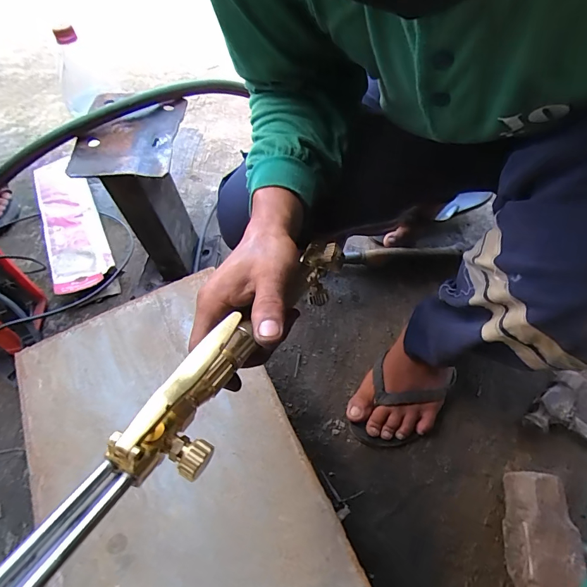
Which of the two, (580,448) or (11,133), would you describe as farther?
(11,133)

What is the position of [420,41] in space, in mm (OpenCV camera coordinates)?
(73, -145, 220)

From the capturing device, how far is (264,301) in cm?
26.4

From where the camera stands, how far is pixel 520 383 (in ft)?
1.86

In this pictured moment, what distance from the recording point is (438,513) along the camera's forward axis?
480 millimetres

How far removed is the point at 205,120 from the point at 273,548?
3.406 feet

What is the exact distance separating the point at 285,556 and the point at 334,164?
14.96 inches

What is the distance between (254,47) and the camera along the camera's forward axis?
1.124 ft

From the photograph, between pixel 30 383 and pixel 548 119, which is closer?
pixel 548 119

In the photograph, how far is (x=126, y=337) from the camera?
463 mm

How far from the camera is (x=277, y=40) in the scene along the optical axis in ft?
1.09

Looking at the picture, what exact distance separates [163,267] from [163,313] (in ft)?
0.58

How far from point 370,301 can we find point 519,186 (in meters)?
0.43

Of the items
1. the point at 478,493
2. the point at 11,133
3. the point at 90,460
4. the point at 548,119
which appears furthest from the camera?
the point at 11,133

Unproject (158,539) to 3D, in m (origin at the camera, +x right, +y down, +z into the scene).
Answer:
(-0.126, 0.229, 0.356)

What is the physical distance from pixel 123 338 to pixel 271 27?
36.4 centimetres

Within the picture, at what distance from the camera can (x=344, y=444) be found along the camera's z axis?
0.52 meters

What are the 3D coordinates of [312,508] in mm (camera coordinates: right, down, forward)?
(17, 201, 358)

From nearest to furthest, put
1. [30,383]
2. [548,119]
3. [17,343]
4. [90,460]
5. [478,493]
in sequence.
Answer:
[548,119] → [90,460] → [30,383] → [478,493] → [17,343]

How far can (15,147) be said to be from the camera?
0.96 meters

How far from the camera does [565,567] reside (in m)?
0.40

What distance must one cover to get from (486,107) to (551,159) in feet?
0.21

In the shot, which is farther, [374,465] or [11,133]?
[11,133]
